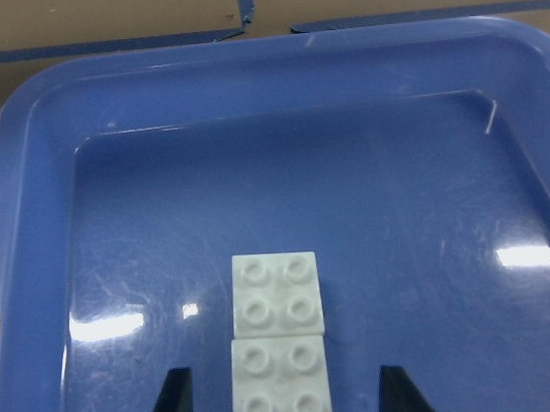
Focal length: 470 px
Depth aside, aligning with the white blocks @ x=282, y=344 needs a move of 0.1 cm left and 1.5 cm up.
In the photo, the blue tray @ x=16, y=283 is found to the left of the gripper.
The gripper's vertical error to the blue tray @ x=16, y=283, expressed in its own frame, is 3.4 cm up.
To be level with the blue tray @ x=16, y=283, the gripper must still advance 1.2 cm.
